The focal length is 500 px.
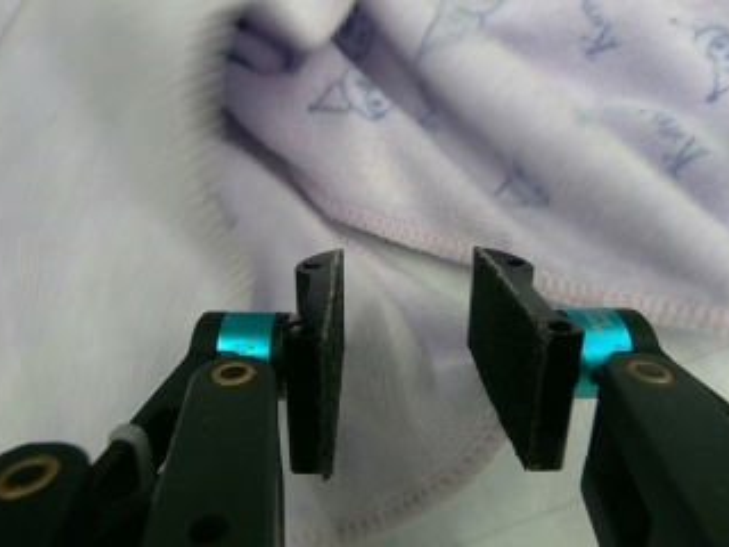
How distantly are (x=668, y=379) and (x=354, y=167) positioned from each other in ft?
0.31

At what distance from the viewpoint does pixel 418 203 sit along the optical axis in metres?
0.12

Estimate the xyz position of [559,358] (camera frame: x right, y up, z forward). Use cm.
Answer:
(2.7, -1.2, 6.9)

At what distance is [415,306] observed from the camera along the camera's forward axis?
0.11 metres

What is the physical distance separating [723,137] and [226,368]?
6.23 inches

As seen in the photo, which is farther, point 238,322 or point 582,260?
point 582,260

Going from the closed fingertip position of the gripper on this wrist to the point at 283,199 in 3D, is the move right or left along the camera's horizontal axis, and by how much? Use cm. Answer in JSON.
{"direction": "left", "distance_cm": 2.9}

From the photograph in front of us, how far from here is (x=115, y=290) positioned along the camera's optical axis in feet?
0.34

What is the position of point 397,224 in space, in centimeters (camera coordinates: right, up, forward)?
(0.8, 1.2, 12.3)

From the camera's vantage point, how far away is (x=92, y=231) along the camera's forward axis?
0.348 ft

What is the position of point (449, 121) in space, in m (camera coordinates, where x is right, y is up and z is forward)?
(0.024, 0.043, 0.142)

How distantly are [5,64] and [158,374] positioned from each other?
0.292 feet

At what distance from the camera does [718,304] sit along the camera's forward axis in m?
0.12

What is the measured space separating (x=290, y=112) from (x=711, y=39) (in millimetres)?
136

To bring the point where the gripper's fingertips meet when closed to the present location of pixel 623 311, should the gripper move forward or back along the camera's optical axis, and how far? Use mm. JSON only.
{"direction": "back", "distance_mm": 34}

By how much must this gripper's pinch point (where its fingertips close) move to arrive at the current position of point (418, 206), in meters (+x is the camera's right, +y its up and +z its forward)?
(0.006, 0.023, 0.012)

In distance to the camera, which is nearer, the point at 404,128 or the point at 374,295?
the point at 374,295

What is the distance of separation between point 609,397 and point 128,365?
0.09 metres

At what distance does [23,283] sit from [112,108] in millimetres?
46

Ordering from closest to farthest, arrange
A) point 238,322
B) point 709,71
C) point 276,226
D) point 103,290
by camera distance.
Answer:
point 238,322 < point 103,290 < point 276,226 < point 709,71

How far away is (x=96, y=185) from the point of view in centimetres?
11.1

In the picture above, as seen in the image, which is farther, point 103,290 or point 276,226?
point 276,226

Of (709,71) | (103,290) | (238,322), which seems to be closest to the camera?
(238,322)

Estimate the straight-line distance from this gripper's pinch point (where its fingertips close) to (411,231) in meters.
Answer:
0.02

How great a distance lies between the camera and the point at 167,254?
108mm

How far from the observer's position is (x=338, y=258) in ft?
0.30

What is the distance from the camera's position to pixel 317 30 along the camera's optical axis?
5.68 inches
